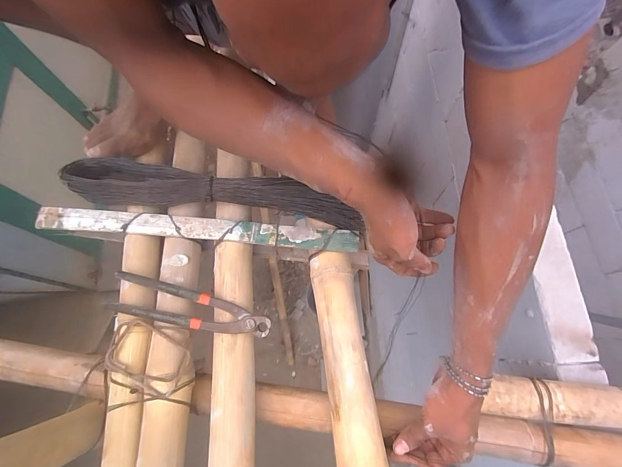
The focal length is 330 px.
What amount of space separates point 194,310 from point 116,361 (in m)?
0.107

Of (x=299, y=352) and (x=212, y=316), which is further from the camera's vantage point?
(x=299, y=352)

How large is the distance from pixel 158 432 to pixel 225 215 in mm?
281

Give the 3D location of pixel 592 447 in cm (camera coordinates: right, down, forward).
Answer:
(37.8, 28.7, 44.5)

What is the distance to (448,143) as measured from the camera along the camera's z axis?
0.864 m

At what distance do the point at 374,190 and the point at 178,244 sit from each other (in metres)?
0.296

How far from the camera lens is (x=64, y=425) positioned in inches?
15.23

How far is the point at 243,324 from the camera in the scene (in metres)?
0.420

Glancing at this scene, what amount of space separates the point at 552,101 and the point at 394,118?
1.241 meters

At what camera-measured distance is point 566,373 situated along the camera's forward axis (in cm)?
51.9

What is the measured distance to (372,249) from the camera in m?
0.360

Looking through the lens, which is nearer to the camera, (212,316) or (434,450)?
(434,450)

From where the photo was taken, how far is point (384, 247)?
13.53 inches

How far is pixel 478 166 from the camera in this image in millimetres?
318

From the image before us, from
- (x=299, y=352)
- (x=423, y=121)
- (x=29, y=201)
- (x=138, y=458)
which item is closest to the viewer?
(x=138, y=458)

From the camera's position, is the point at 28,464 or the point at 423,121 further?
the point at 423,121

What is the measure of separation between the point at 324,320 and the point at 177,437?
22.3 cm

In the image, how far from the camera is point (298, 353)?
2.537 m

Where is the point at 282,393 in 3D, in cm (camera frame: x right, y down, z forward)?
(-4.0, 22.1, 46.0)

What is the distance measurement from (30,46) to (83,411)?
2583 millimetres

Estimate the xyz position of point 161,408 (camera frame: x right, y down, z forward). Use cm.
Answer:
(-17.6, 20.7, 39.2)

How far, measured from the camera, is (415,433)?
1.299ft

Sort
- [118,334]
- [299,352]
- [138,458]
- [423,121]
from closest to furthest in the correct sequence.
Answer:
[138,458] → [118,334] → [423,121] → [299,352]
